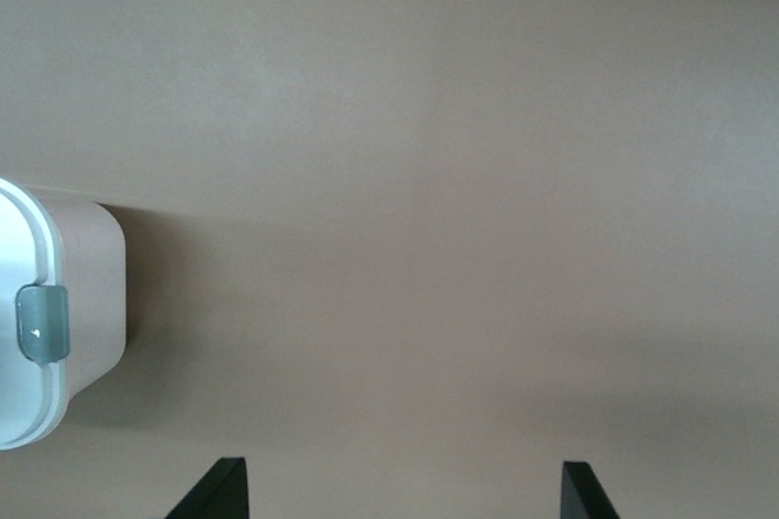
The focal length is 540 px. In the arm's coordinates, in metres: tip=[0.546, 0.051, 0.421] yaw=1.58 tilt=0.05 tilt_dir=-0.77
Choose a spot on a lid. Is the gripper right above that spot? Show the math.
Lid: at (35, 330)
Going straight down, the gripper lands at: (444, 277)
Gap right in the image ≈ -0.330 m
Gap up in the image ≈ -0.017 m
Image right, in the arm's axes = (cos(yaw), sin(yaw)) = (cos(1.58), sin(1.58)) = (-0.009, 1.000)
Image up, in the arm's axes = (-sin(yaw), cos(yaw)) = (-1.000, -0.009)
Move = gap right × image right + gap up × image up = -0.330 × (-0.009, 1.000) + (-0.017) × (-1.000, -0.009) = (0.020, -0.330) m
Target = tip + move = (0.546, 0.051) + (0.020, -0.330) = (0.566, -0.279) m
Length of the move = √(0.020² + (-0.330)²) = 0.331 m
Lined up (within 0.02 m)? 0.331 ≥ 0.02, so no
